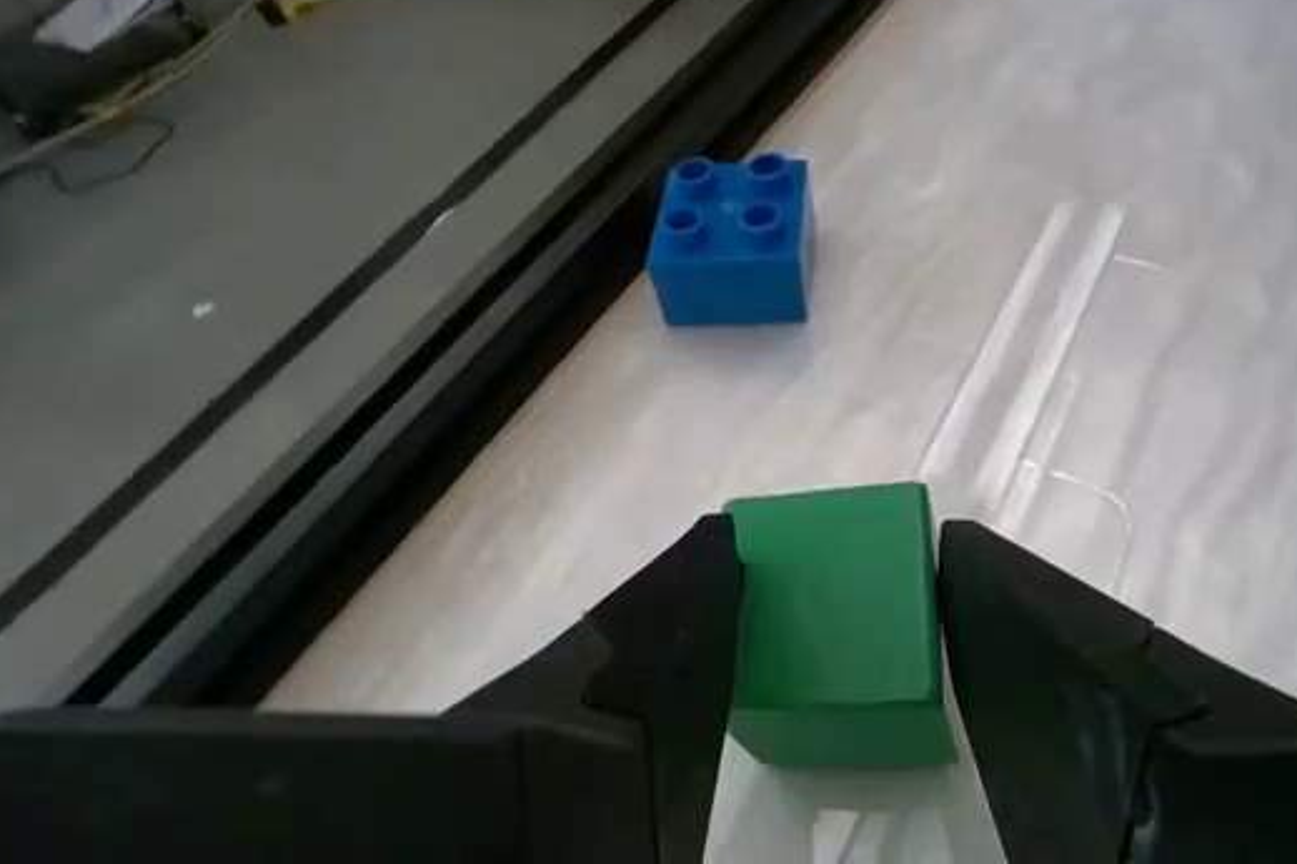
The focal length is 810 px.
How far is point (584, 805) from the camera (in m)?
0.046
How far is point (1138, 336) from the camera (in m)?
0.155
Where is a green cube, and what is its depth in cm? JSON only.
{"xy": [837, 684], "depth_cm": 9.6}
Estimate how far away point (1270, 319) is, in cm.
15.2
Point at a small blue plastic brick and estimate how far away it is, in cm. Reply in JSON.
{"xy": [729, 241], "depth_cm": 16.6}
